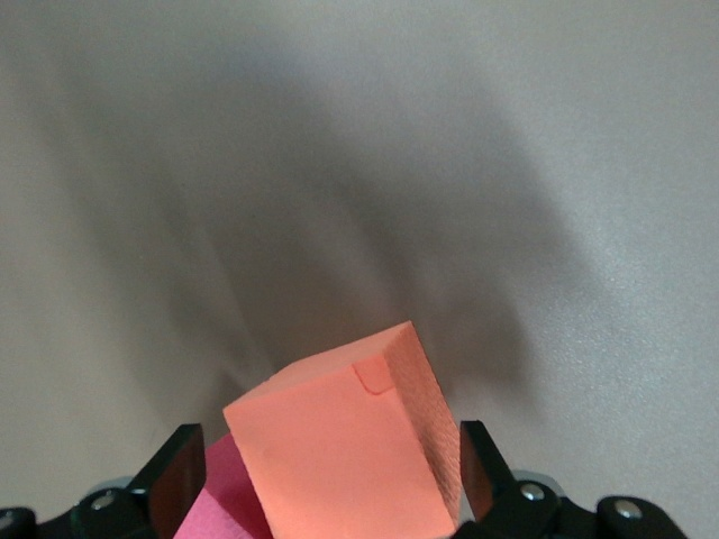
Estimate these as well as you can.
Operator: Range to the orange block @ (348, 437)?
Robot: About 0.125 m.
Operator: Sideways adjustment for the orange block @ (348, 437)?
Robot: I'd say 0.007 m right.
